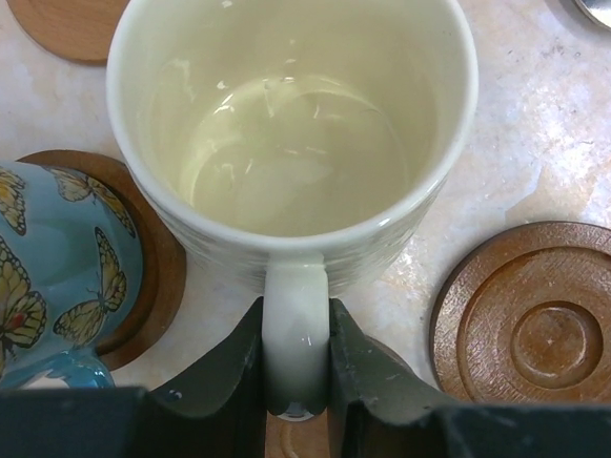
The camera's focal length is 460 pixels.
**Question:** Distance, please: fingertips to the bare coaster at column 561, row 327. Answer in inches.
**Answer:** About 5.2 inches

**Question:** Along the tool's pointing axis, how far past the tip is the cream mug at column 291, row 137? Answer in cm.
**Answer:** About 6.7 centimeters

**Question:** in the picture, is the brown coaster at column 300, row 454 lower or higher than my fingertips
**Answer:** Lower

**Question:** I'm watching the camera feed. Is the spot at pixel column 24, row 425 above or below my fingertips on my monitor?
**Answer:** Below

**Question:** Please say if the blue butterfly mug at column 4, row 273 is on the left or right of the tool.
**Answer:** Left

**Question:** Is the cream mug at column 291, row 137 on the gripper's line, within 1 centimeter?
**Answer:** No

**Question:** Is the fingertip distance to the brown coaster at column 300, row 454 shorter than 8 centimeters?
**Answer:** No

